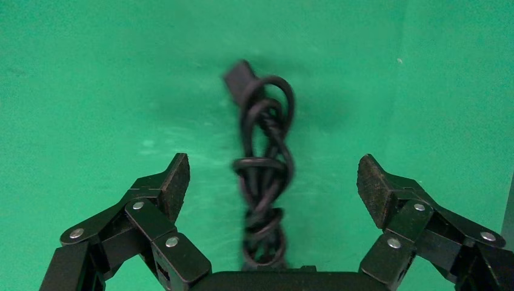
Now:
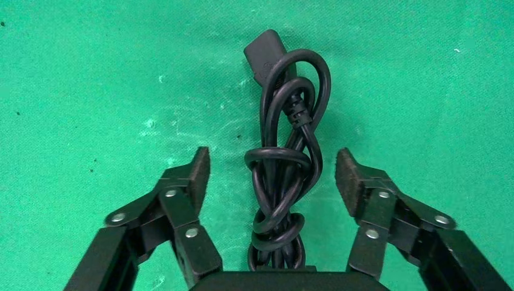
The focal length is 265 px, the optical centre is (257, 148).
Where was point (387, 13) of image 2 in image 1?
[338, 34]
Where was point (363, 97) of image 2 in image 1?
[326, 106]
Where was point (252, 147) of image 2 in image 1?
[237, 156]
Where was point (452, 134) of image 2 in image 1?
[403, 130]
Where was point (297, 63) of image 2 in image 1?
[265, 86]
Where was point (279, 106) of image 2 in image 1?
[252, 122]
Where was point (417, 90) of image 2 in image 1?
[371, 96]
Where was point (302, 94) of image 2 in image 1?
[271, 110]
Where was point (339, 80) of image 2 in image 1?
[304, 93]
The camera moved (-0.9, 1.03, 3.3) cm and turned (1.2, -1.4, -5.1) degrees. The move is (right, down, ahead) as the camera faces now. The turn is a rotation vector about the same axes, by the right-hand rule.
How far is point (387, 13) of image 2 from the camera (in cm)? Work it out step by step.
In image 1: (338, 34)
Lens distortion: small
Without the rotation = (338, 34) rotated by (-1.2, 1.4, 5.1) degrees = (354, 48)
Parallax in y = 48 - 13 = 35 px
Pixels from centre = 48 - 148 = -100 px
Depth = (focal length × move down - pixels from centre × move ahead) / parallax = (265 × 1.03 - (-100) × 3.3) / 35 = (272.95 - (-330)) / 35 = 602.95 / 35 = 17.2 cm
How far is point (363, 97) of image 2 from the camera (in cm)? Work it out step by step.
In image 1: (326, 106)
Lens distortion: small
Without the rotation = (326, 106) rotated by (-1.2, 1.4, 5.1) degrees = (336, 118)
Parallax in x = 336 - 363 = -27 px
Pixels from centre = 336 - 257 = 79 px
Depth = (focal length × move right - pixels from centre × move ahead) / parallax = (265 × (-0.9) - 79 × 3.3) / (-27) = (-238.5 - 260.7) / (-27) = -499.2 / (-27) = 18.5 cm
